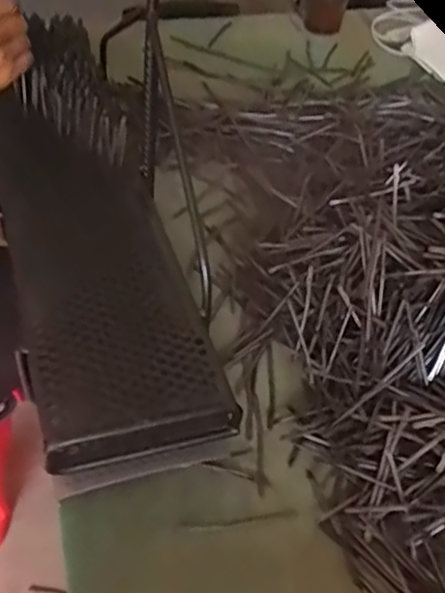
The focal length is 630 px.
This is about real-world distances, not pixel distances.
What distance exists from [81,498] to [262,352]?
216mm

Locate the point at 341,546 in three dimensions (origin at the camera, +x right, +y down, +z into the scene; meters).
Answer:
(0.093, 0.195, 0.485)

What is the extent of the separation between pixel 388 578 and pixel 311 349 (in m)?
0.210

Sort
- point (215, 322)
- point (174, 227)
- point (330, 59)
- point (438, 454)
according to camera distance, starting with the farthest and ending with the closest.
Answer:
1. point (330, 59)
2. point (174, 227)
3. point (215, 322)
4. point (438, 454)

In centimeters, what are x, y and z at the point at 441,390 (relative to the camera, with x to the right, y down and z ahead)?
(18.8, 8.1, 53.9)

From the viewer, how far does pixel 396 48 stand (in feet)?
3.342

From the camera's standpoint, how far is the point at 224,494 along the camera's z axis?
506mm

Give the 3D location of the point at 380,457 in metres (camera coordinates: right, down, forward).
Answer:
(0.129, 0.132, 0.512)

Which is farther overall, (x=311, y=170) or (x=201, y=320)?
(x=311, y=170)

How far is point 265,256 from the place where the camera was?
2.195ft

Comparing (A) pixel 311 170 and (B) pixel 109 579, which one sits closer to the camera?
(B) pixel 109 579

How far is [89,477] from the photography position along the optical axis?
48.4cm

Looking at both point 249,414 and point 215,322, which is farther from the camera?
point 215,322

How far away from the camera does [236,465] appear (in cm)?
52.3

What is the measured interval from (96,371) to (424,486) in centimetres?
27.5

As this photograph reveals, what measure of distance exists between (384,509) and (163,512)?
0.175 m

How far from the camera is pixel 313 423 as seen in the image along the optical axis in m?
0.541

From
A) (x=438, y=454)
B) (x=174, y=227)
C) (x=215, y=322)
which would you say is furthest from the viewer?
(x=174, y=227)

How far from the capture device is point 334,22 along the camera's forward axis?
103.2cm

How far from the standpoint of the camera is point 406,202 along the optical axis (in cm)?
66.0

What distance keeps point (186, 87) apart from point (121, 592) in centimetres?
69.7

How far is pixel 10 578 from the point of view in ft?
3.269

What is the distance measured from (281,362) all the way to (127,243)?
0.650ft
